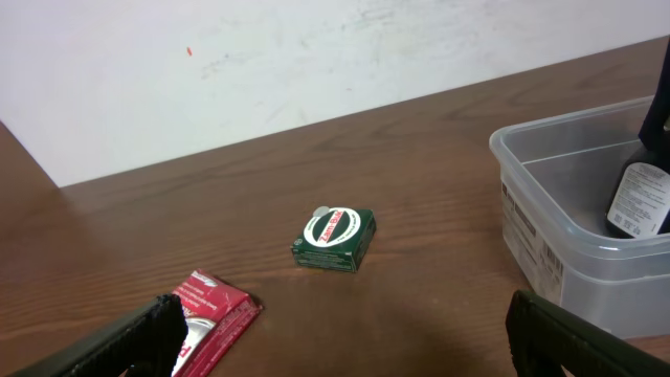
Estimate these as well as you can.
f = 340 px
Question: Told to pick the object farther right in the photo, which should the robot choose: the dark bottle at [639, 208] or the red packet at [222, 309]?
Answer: The dark bottle

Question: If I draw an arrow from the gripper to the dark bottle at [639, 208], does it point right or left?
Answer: Right

